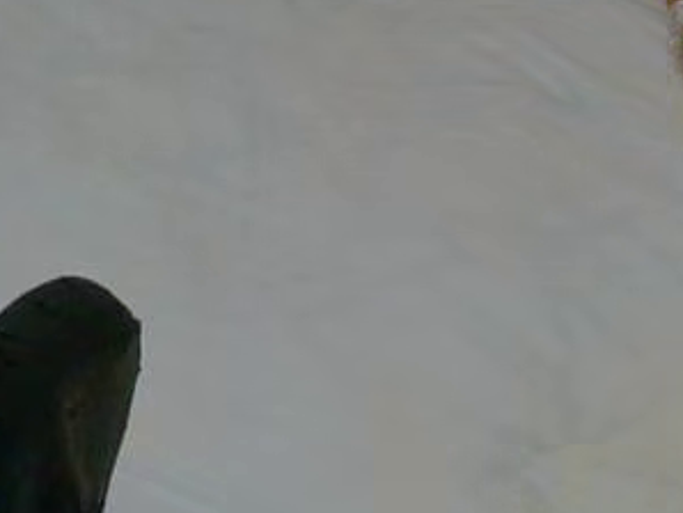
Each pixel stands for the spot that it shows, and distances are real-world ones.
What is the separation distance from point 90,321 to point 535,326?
0.306 meters

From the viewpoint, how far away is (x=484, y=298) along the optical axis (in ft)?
1.286

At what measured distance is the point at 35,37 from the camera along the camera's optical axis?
0.548 meters

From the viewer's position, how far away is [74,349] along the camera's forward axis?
86mm

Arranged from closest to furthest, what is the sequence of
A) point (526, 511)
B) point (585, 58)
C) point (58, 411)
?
point (58, 411), point (526, 511), point (585, 58)

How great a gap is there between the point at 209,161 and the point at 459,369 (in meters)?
0.175

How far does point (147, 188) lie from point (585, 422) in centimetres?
22.8

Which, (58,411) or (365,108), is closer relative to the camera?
(58,411)

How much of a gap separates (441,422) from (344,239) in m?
0.111

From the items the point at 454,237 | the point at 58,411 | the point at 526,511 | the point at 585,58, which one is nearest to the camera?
the point at 58,411

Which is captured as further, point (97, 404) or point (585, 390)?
point (585, 390)

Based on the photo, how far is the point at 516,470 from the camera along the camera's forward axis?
324 mm

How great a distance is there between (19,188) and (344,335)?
0.176m

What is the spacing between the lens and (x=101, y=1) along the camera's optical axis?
58.8 centimetres

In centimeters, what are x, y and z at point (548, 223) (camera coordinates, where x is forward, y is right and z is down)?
(43.4, 9.8, -1.5)

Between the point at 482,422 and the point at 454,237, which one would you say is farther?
the point at 454,237

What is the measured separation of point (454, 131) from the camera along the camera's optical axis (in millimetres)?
492

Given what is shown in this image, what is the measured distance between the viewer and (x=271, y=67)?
53.4 cm

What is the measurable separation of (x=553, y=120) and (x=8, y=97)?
0.293 m

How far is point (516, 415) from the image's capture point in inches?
13.51

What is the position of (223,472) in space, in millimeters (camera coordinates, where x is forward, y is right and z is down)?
(319, -40, 74)

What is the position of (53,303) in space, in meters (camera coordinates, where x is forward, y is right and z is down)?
(0.090, -0.028, 0.005)

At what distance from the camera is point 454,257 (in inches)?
16.25
